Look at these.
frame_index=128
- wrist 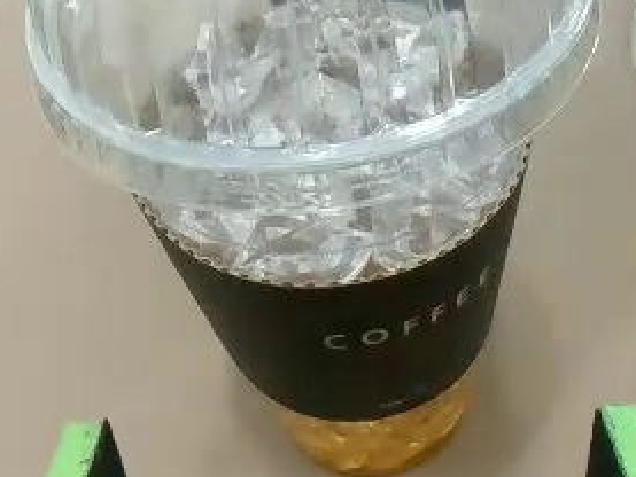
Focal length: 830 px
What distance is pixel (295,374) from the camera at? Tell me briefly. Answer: Estimated at 16.3 centimetres.
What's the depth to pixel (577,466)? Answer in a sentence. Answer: It's 21.7 centimetres away.
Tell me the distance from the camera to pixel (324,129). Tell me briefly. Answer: Depth: 9.9 centimetres.
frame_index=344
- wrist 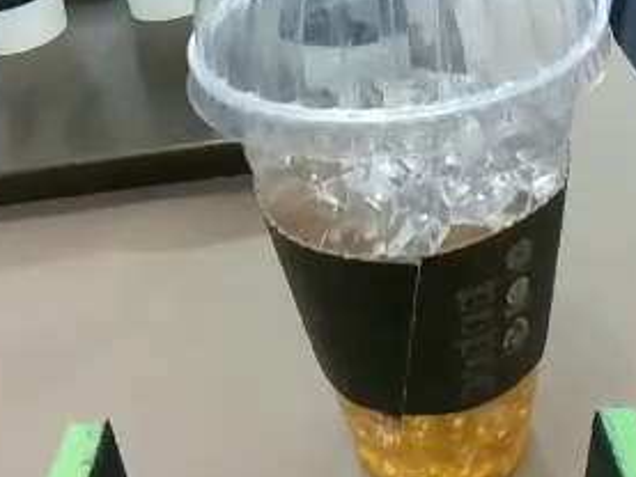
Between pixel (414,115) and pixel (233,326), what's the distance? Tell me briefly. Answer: 19.1 centimetres
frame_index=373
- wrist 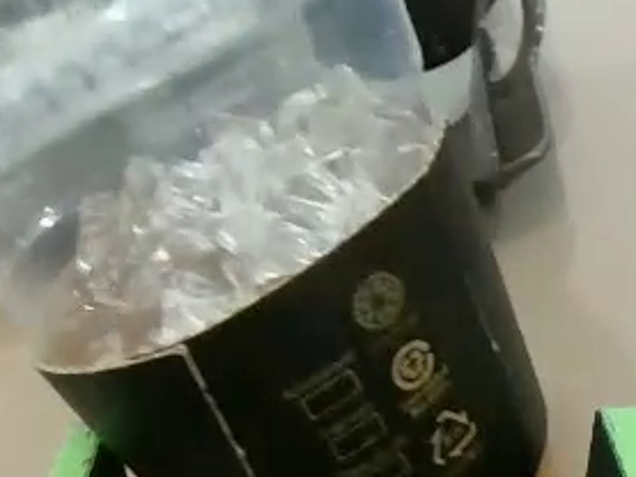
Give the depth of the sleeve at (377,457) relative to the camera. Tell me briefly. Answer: Looks like 11.5 centimetres.
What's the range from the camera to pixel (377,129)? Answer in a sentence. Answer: Pixel (377,129) sits about 10.6 centimetres away.
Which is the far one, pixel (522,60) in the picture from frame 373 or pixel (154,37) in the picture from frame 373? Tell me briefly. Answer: pixel (522,60) in the picture from frame 373
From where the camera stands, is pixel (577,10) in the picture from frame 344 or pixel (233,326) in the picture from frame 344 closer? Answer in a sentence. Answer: That would be pixel (577,10) in the picture from frame 344.
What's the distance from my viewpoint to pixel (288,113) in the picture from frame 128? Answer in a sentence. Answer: I'd estimate 9.9 centimetres.
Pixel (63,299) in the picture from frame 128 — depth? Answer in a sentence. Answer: It's roughly 27.4 centimetres from the lens.
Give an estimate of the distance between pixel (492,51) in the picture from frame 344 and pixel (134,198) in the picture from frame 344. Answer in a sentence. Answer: They're about 27.9 centimetres apart.
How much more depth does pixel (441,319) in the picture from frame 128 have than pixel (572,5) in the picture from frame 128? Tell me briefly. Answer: Looks like 4.7 centimetres.
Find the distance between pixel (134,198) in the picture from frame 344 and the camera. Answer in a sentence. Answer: It's 39.6 centimetres away.
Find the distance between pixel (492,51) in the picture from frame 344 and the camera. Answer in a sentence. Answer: That's 14.4 centimetres.
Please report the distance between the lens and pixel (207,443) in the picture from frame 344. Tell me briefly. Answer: Approximately 27.9 centimetres.
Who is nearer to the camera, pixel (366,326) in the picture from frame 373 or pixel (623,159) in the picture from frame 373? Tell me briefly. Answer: Should be pixel (366,326) in the picture from frame 373.
